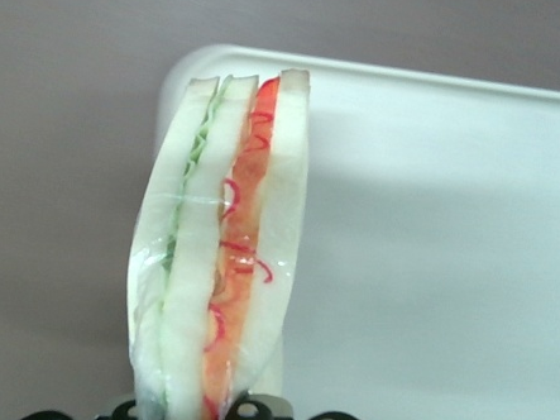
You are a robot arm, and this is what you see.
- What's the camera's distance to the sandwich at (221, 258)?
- 13.4 centimeters.
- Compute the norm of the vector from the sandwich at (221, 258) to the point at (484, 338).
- 22.5 centimeters.
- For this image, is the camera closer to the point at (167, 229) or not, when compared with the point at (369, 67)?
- Yes.
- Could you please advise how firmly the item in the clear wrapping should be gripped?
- Gently, to avoid squashing it.
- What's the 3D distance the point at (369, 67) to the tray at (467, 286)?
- 13.7 centimeters.
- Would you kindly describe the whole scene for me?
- A sandwich in clear wrapping, with white bread, a green leafy layer and a red-orange filling, stands out in front of a pale tray. The tray rests on a plain greyish-brown surface. Dark rounded parts, probably belonging to the gripper, are visible along the bottom edge.
